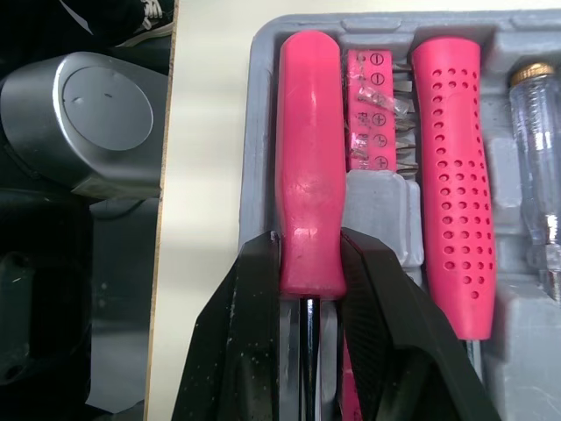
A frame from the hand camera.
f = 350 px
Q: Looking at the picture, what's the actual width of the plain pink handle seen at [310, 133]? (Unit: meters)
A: 0.020 m
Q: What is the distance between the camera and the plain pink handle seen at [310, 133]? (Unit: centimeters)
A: 9.9 cm
